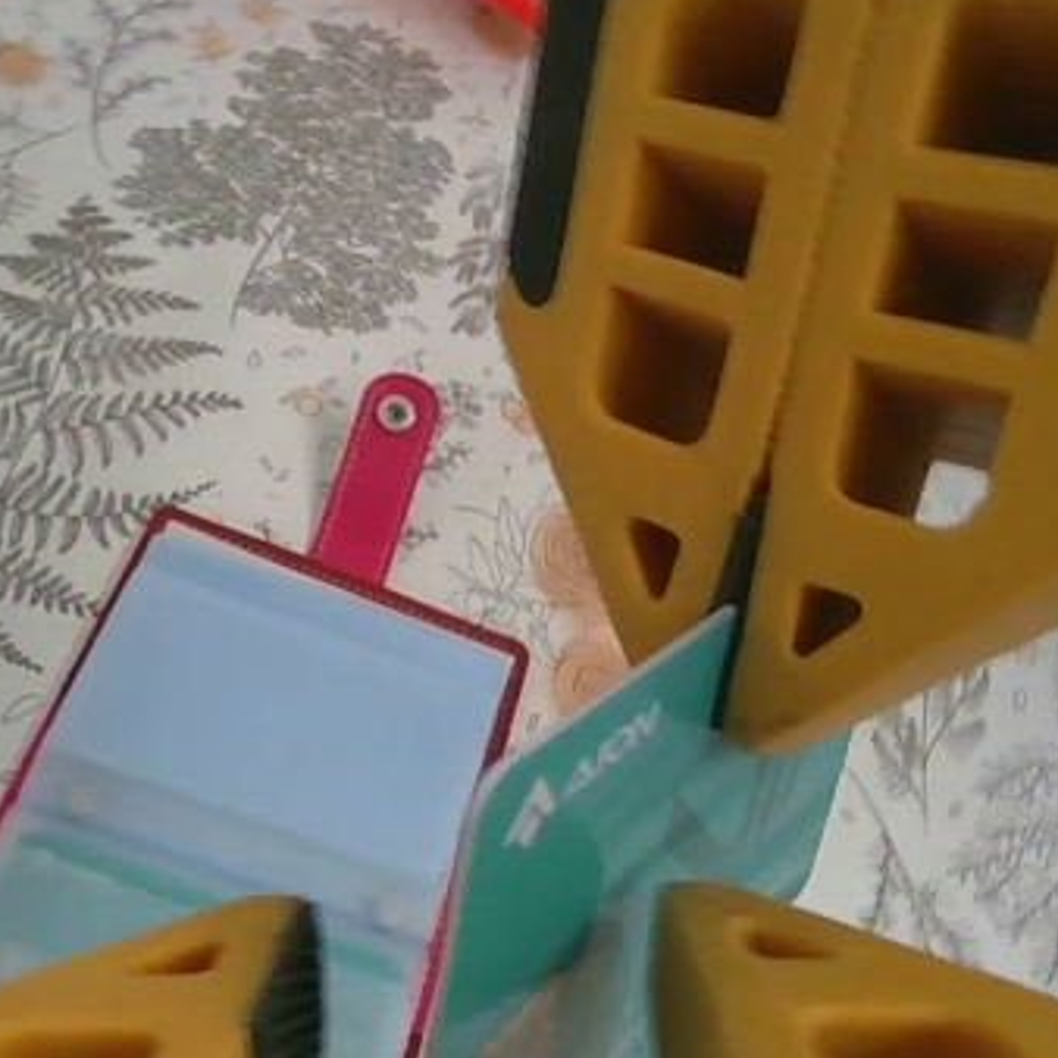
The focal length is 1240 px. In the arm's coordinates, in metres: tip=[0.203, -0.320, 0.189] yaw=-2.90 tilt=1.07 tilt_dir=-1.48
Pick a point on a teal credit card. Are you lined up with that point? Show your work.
Teal credit card: pixel (574, 946)
Going straight down, the gripper lands at: (484, 950)
Gap right in the image ≈ 0.005 m
Gap up in the image ≈ -0.001 m
Image right, in the arm's axes = (cos(yaw), sin(yaw)) = (cos(-2.90), sin(-2.90)) = (-0.971, -0.239)
Image up, in the arm's axes = (-sin(yaw), cos(yaw)) = (0.239, -0.971)
Move = gap right * image right + gap up * image up = 0.005 * (-0.971, -0.239) + (-0.001) * (0.239, -0.971) = (-0.005, 0.000) m
Goal = tip + move = (0.203, -0.320) + (-0.005, 0.000) = (0.198, -0.320) m
Distance to move = sqrt((-0.005)^2 + 0.000^2) = 0.005 m
Lined up (within 0.02 m)? 0.005 < 0.02, so yes
